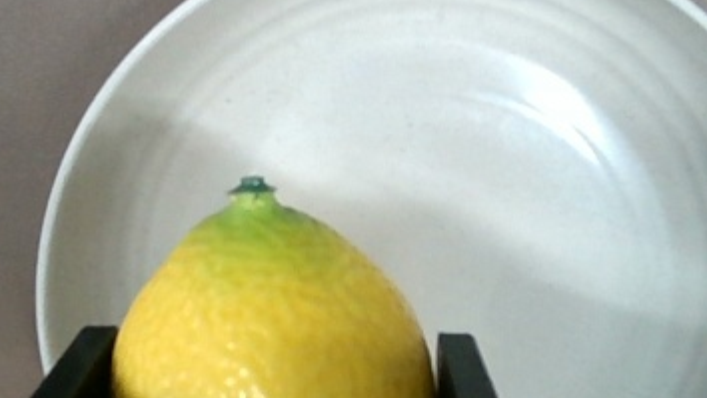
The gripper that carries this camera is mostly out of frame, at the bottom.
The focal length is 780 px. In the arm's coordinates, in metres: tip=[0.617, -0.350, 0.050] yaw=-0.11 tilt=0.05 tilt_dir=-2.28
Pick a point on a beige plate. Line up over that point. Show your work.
Beige plate: at (580, 127)
Going straight down, the gripper lands at: (277, 387)
Error right in the image ≈ 0.076 m
Error up in the image ≈ 0.047 m
Image right, in the arm's axes = (cos(yaw), sin(yaw)) = (cos(-0.11), sin(-0.11)) = (0.994, -0.110)
Image up, in the arm's axes = (-sin(yaw), cos(yaw)) = (0.110, 0.994)
Move = error right × image right + error up × image up = 0.076 × (0.994, -0.110) + 0.047 × (0.110, 0.994) = (0.081, 0.038) m
Goal = tip + move = (0.617, -0.350) + (0.081, 0.038) = (0.698, -0.312) m
Distance to move = √(0.081² + 0.038²) = 0.089 m
Already lined up (within 0.02 m)? 0.089 ≥ 0.02, so no
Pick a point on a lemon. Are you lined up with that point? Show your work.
Lemon: at (274, 377)
Going straight down, the gripper lands at: (277, 387)
Error right in the image ≈ 0.004 m
Error up in the image ≈ 0.023 m
Image right, in the arm's axes = (cos(yaw), sin(yaw)) = (cos(-0.11), sin(-0.11)) = (0.994, -0.110)
Image up, in the arm's axes = (-sin(yaw), cos(yaw)) = (0.110, 0.994)
Move = error right × image right + error up × image up = 0.004 × (0.994, -0.110) + 0.023 × (0.110, 0.994) = (0.007, 0.022) m
Goal = tip + move = (0.617, -0.350) + (0.007, 0.022) = (0.624, -0.328) m
Distance to move = √(0.007² + 0.022²) = 0.023 m
Lined up (within 0.02 m)? 0.023 ≥ 0.02, so no
